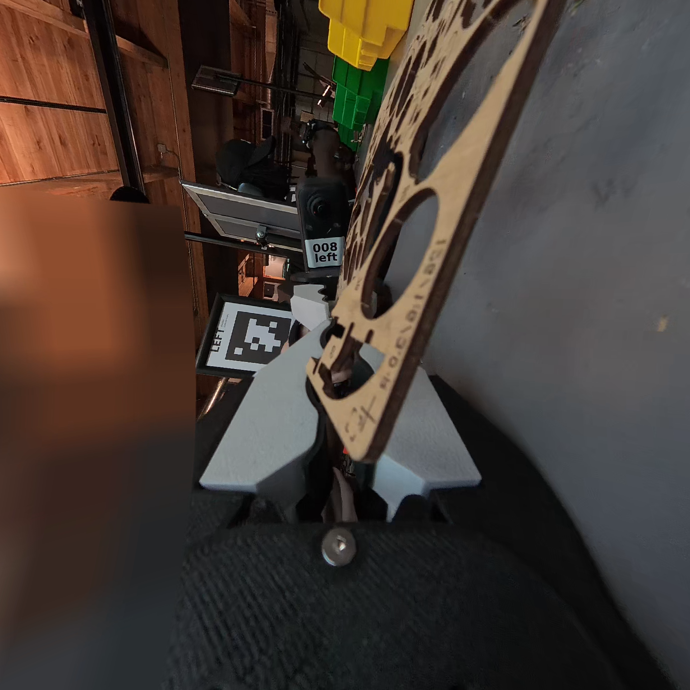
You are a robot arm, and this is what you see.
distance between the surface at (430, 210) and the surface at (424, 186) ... 129 mm
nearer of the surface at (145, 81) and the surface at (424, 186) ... The surface at (424, 186)
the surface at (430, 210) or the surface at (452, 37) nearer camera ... The surface at (452, 37)
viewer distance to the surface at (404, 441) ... 73 mm
